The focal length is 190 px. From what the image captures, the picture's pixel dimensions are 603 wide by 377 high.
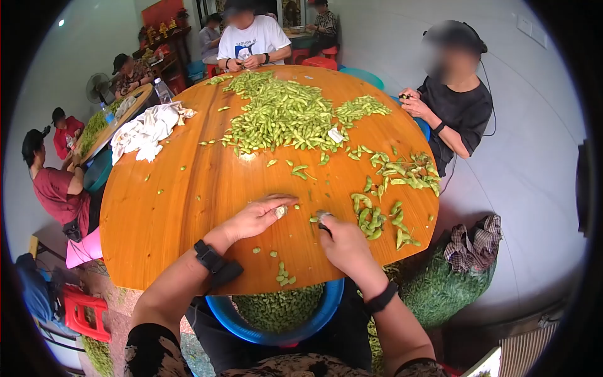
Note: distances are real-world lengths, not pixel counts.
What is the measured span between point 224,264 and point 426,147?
0.693 m

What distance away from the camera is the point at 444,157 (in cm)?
74.0

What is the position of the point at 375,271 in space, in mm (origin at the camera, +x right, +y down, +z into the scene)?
(120, 130, 263)

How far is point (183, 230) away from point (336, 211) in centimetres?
36.3

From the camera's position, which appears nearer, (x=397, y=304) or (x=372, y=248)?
(x=397, y=304)

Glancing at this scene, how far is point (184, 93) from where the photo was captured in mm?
854

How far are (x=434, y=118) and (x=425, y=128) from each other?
0.066m

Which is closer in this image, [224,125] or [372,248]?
[372,248]

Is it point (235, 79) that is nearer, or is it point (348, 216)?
point (348, 216)

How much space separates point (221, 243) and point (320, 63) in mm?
2152

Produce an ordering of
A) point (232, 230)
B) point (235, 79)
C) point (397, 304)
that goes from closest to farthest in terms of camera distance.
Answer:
1. point (397, 304)
2. point (232, 230)
3. point (235, 79)

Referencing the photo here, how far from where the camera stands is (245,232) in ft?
1.111

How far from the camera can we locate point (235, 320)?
0.454m

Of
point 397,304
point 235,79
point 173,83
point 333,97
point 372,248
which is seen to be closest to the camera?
point 397,304

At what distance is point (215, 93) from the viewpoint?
78.9cm

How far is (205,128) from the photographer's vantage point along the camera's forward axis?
2.054 feet

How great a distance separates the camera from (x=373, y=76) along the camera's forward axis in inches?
59.31

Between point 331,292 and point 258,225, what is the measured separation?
0.347 metres

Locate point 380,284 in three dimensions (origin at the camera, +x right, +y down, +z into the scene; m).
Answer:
(0.130, 0.151, 0.256)

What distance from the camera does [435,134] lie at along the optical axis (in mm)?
676

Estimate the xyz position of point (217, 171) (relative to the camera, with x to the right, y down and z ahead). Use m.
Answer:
(-0.223, -0.046, 0.500)

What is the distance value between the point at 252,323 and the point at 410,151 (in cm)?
73.6

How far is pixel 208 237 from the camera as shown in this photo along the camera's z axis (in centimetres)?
31.1
